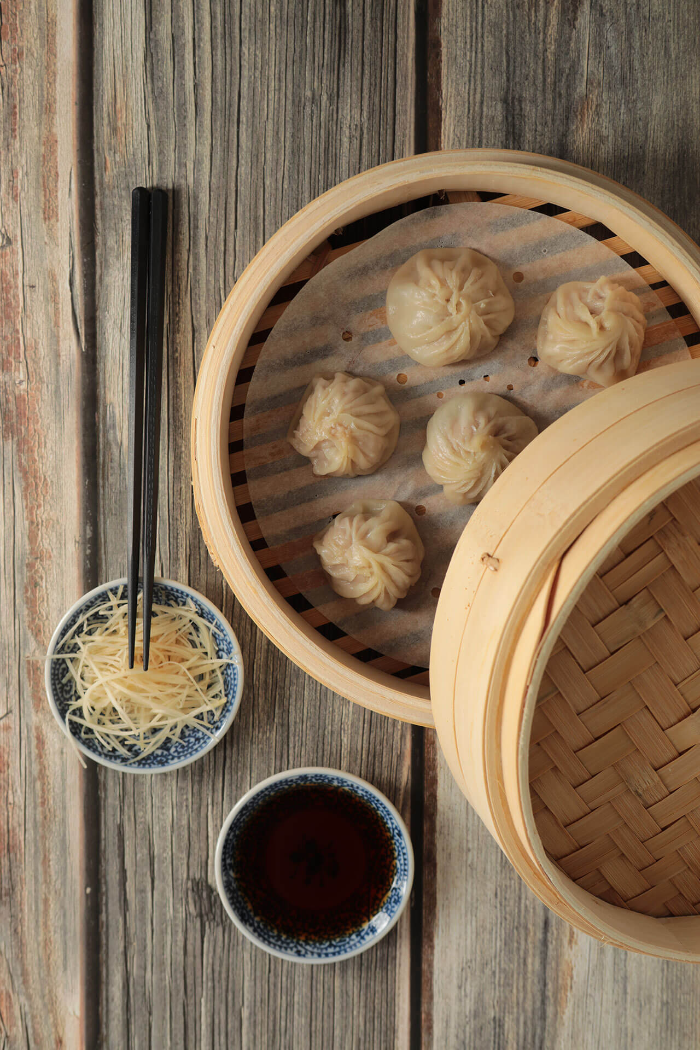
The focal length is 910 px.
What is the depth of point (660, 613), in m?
0.36
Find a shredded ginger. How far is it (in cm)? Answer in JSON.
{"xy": [135, 688], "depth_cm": 44.9}
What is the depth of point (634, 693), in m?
0.37
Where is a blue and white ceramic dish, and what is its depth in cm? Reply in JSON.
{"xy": [190, 734], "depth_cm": 45.4}
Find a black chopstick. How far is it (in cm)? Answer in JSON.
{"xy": [135, 388], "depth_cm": 43.2}
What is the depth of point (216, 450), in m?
0.40
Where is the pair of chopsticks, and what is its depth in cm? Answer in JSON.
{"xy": [144, 396], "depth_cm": 44.4}
